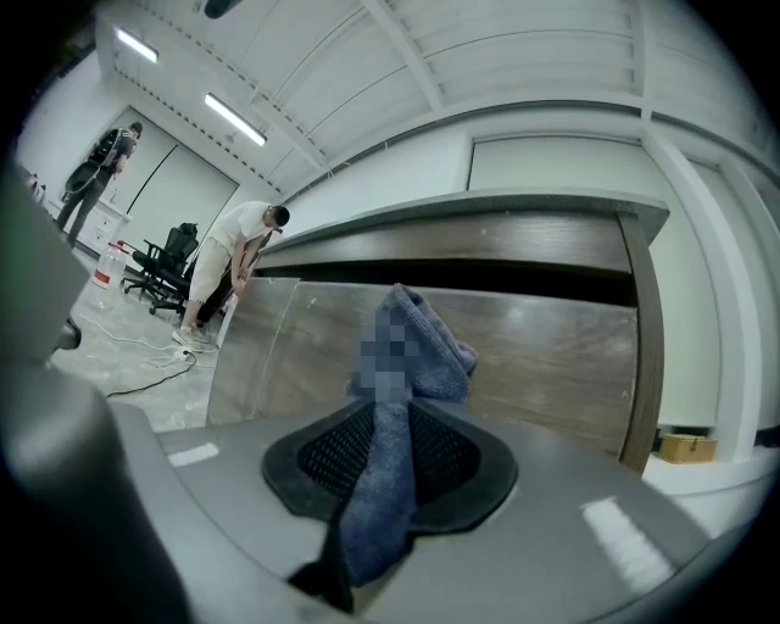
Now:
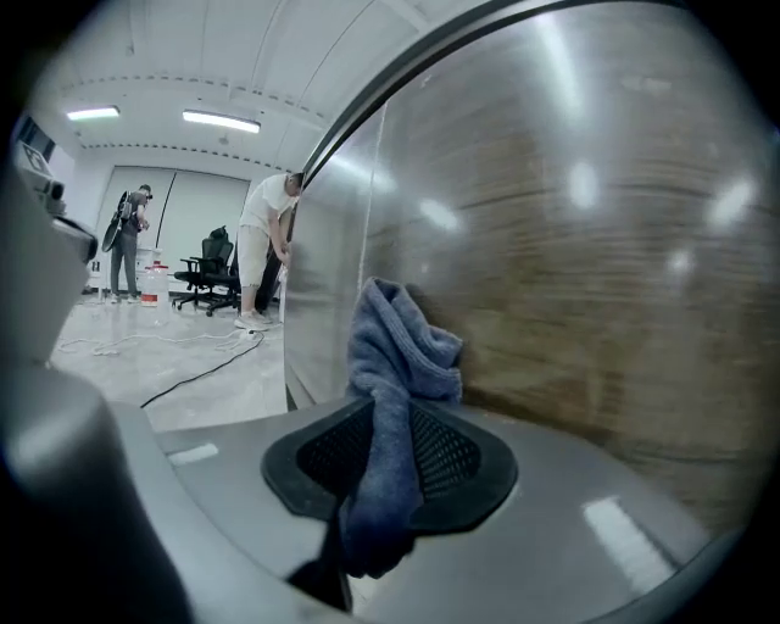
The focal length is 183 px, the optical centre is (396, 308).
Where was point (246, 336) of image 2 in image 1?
[180, 356]
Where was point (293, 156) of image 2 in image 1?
[285, 179]
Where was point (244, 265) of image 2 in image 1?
[198, 278]
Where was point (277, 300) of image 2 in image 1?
[222, 312]
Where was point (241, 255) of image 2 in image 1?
[199, 267]
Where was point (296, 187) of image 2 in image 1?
[273, 218]
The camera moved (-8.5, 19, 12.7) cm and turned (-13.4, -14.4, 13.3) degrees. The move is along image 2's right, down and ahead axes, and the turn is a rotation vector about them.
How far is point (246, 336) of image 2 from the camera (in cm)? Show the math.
Same point in image 1: (180, 356)
Lens distortion: too large to triangulate
Depth by eye ~ 103.4 cm
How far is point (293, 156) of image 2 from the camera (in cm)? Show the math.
Same point in image 1: (285, 179)
Lens distortion: too large to triangulate
Depth by eye ~ 244.6 cm
